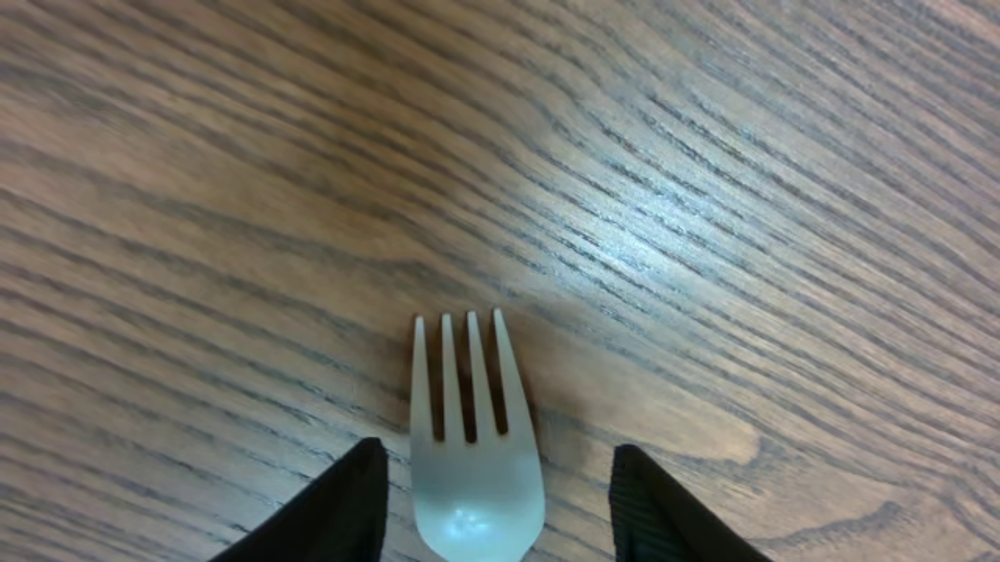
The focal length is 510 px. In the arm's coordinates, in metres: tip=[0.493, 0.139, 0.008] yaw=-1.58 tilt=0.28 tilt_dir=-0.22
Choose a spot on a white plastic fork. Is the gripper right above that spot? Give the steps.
White plastic fork: pixel (477, 478)
Going straight down, the gripper lands at: (496, 447)
Gap right in the picture ≈ -0.003 m
Gap up in the picture ≈ -0.005 m
Picture right, in the arm's axes = (cos(yaw), sin(yaw)) = (cos(-1.58), sin(-1.58)) = (-0.009, -1.000)
Picture up, in the arm's axes = (-sin(yaw), cos(yaw)) = (1.000, -0.009)
Move = gap right * picture right + gap up * picture up = -0.003 * (-0.009, -1.000) + (-0.005) * (1.000, -0.009) = (-0.005, 0.003) m
Target = tip + move = (0.493, 0.139) + (-0.005, 0.003) = (0.488, 0.142) m
Distance to move = sqrt((-0.005)^2 + 0.003^2) = 0.006 m
Lined up (within 0.02 m)? 0.006 < 0.02, so yes
